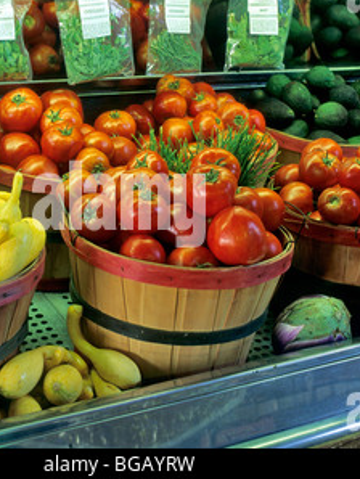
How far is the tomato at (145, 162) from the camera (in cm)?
188.6
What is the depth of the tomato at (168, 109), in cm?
264.1
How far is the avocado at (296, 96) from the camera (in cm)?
295.5
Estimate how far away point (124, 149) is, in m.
2.379
